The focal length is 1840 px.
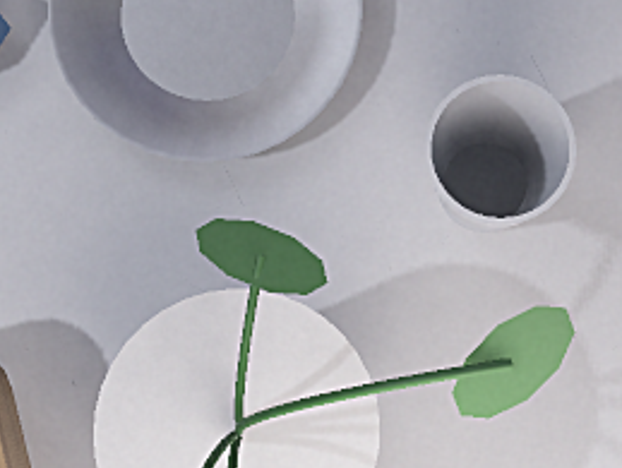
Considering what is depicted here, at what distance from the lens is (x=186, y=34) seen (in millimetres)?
941

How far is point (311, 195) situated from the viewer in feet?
3.058

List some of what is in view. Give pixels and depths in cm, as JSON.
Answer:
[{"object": "plate", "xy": [205, 8], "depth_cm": 94.2}]

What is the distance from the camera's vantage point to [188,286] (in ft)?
3.044

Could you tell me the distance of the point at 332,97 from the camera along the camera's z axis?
91.8 centimetres

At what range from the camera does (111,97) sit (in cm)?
92.7

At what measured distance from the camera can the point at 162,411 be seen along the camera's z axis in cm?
80.8

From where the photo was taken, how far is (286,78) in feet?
3.058

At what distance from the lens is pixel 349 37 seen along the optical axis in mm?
923

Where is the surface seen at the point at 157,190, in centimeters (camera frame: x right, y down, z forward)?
(-7.7, -2.2, 93.4)
